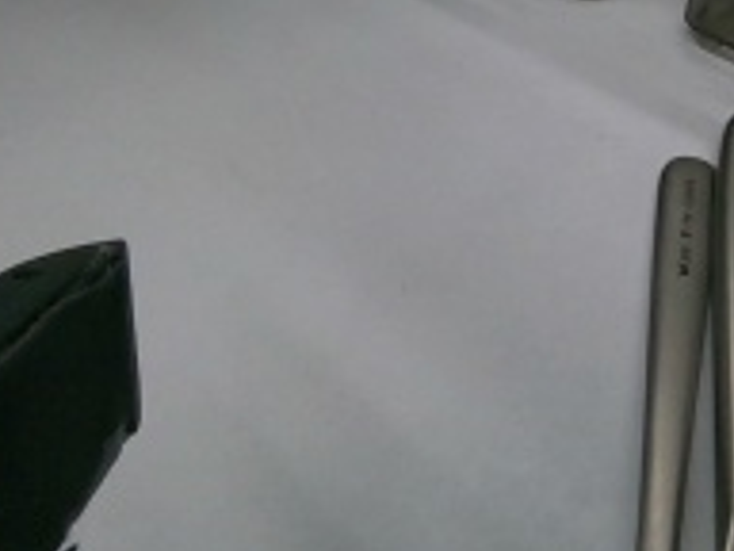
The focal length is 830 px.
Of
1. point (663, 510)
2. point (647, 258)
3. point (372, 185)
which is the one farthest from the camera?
point (372, 185)

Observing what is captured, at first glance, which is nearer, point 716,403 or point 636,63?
point 716,403

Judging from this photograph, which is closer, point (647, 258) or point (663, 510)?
point (663, 510)

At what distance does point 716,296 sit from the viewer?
16.2 centimetres

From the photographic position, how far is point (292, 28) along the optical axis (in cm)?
24.3

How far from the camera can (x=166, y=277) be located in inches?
7.44

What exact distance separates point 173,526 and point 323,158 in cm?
9.3

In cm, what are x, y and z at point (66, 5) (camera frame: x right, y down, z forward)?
(-9.4, -8.6, 26.7)

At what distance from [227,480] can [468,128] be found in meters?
0.10

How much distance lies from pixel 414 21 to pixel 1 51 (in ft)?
0.41

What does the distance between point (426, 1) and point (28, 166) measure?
11.9cm

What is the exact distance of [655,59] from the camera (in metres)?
0.21

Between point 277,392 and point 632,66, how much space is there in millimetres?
125

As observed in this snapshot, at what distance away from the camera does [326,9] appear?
24.6cm

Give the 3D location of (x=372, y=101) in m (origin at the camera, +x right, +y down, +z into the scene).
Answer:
(0.002, -0.046, 0.217)

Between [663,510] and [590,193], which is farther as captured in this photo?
[590,193]

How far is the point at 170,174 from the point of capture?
0.690 feet

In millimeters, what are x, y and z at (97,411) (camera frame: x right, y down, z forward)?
(-25, 12, 81)

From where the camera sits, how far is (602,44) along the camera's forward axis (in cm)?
21.9

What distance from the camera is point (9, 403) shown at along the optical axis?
0.07m

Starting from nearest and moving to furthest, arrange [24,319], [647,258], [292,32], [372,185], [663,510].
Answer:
[24,319] → [663,510] → [647,258] → [372,185] → [292,32]

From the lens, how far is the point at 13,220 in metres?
0.21
